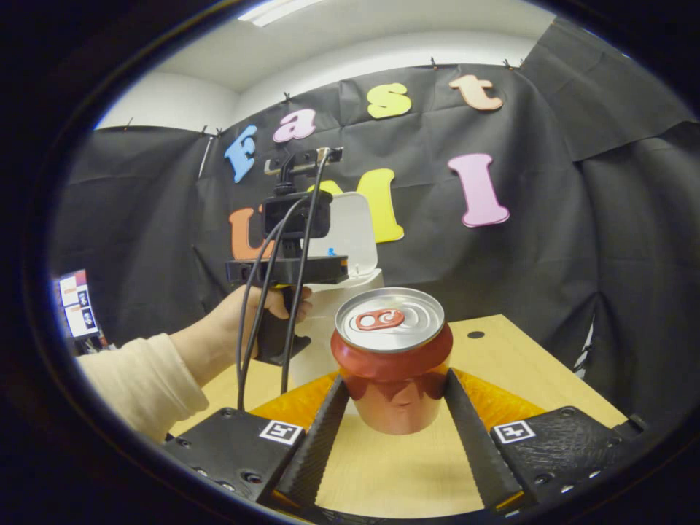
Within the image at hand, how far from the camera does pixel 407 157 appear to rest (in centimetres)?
75.9

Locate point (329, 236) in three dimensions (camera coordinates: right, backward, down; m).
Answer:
(-0.046, -0.506, -0.063)

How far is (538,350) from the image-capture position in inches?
15.16

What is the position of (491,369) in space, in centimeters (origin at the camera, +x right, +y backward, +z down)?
(29.7, -39.3, 26.8)

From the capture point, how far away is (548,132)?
0.50m

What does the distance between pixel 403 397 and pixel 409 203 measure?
75.6cm

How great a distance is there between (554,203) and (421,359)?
2.753 feet

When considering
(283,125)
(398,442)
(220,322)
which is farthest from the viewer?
(283,125)

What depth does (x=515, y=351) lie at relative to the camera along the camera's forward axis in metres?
0.42

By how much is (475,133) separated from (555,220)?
46.1 centimetres

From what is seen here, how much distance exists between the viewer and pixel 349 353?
3.99 inches

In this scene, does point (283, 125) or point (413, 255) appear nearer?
point (413, 255)

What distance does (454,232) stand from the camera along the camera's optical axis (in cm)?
70.3

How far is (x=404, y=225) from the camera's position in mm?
774

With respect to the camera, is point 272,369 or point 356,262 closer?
point 356,262

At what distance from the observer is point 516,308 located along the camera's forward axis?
2.121 ft

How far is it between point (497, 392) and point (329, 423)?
3.37 inches

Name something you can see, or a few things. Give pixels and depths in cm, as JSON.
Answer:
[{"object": "wooden tabletop", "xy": [513, 364], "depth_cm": 37.4}, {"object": "red pop can", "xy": [392, 361], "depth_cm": 9.2}]
